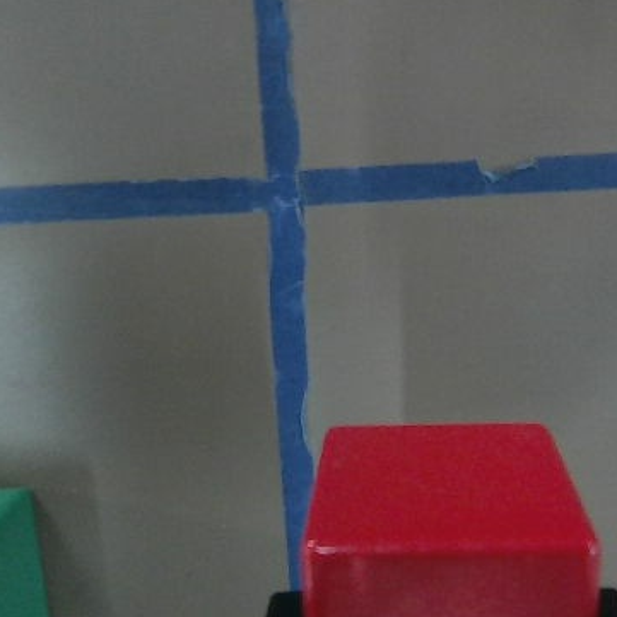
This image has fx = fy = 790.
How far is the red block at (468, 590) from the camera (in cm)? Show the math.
Real size ≈ 4.9 cm
Edge pixels: (305, 590), (597, 590)
Apparent size = 597 − 305 = 292 px
Distance = focal length × real size ÷ apparent size = 790 × 4.9 ÷ 292 = 13.3 cm
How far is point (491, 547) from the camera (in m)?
0.130
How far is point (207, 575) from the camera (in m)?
0.244
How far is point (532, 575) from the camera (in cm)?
13.1
